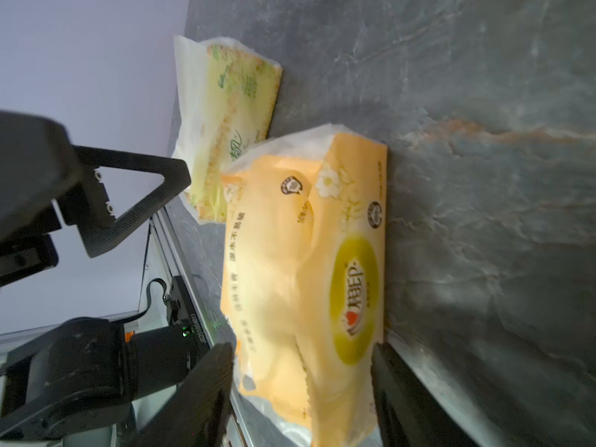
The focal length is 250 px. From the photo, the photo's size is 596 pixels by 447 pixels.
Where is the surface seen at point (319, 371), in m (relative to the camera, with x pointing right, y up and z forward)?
(0.007, -0.046, 0.084)

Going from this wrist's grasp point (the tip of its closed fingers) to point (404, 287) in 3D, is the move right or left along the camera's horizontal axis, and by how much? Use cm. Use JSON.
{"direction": "right", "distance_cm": 4.7}

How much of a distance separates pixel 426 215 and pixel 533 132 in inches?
1.62

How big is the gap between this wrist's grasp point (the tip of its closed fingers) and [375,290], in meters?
0.039

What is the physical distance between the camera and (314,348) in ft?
0.274

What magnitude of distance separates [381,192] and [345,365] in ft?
0.216

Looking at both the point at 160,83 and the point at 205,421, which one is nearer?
the point at 205,421

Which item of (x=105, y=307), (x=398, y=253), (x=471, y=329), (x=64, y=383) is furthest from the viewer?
(x=105, y=307)

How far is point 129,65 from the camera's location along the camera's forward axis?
378 millimetres

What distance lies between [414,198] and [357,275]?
0.042m

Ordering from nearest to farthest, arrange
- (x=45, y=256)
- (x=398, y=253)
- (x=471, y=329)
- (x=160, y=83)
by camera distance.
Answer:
(x=471, y=329) → (x=398, y=253) → (x=45, y=256) → (x=160, y=83)

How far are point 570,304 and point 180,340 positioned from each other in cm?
32.2

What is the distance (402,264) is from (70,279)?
2.075 feet

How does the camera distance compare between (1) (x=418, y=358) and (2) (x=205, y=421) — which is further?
(1) (x=418, y=358)

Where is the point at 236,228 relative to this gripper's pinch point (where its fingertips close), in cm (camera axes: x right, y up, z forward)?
(-2.6, 4.7, 0.9)

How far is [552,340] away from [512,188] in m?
0.045

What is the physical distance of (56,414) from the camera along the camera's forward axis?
0.200 meters

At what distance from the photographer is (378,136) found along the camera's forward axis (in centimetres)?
12.1

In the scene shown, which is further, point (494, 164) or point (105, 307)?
point (105, 307)

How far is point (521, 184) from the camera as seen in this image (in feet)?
0.268

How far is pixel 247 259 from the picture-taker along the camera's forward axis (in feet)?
0.327

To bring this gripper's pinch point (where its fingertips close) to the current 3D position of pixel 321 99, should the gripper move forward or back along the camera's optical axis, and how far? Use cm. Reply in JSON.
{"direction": "forward", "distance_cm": 5.3}

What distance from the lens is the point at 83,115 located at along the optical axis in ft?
1.244

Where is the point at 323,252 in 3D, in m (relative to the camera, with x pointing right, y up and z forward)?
(0.009, -0.009, 0.085)

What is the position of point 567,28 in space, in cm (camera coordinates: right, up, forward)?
(8.1, 5.4, 7.3)

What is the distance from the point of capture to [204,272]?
0.303 meters

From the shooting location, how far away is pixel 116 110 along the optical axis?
396mm
